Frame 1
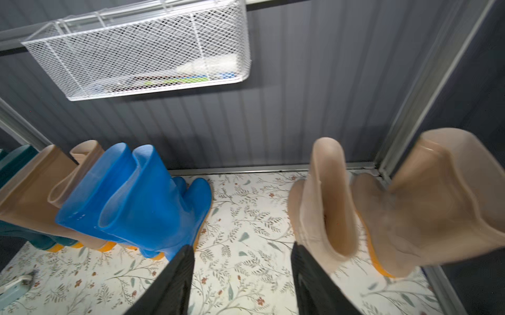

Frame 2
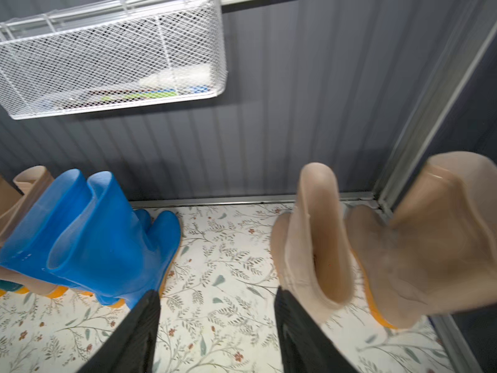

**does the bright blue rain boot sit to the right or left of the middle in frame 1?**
Left.

